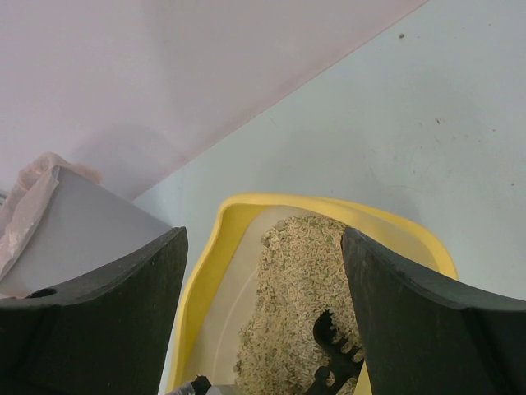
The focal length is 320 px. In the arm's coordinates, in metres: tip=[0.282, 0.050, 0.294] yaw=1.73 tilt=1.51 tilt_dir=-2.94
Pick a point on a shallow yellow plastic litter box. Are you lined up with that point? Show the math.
Shallow yellow plastic litter box: pixel (218, 299)
Where the gripper would land, going straight down: (435, 338)
Gap right in the image ~ -0.248 m
Gap up in the image ~ 0.071 m
Image right, in the arm's axes = (cos(yaw), sin(yaw)) = (cos(1.73), sin(1.73)) = (-0.159, 0.987)
Image up, in the arm's axes = (-sin(yaw), cos(yaw)) = (-0.987, -0.159)
Move = gap right * image right + gap up * image up = -0.248 * (-0.159, 0.987) + 0.071 * (-0.987, -0.159) = (-0.031, -0.256) m
Target = tip + move = (0.282, 0.050) + (-0.031, -0.256) = (0.251, -0.206) m
Length of the move = sqrt((-0.031)**2 + (-0.256)**2) = 0.258 m
Lined up (within 0.02 m)? 0.258 >= 0.02, so no
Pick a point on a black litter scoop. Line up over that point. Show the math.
Black litter scoop: pixel (343, 368)
Where the gripper would land, going straight down: (435, 338)
Gap right in the image ~ -0.093 m
Gap up in the image ~ -0.023 m
Image right, in the arm's axes = (cos(yaw), sin(yaw)) = (cos(1.73), sin(1.73)) = (-0.159, 0.987)
Image up, in the arm's axes = (-sin(yaw), cos(yaw)) = (-0.987, -0.159)
Move = gap right * image right + gap up * image up = -0.093 * (-0.159, 0.987) + (-0.023) * (-0.987, -0.159) = (0.037, -0.088) m
Target = tip + move = (0.282, 0.050) + (0.037, -0.088) = (0.319, -0.038) m
Length of the move = sqrt(0.037**2 + (-0.088)**2) = 0.095 m
Lined up before the move (within 0.02 m)? 0.095 >= 0.02, so no
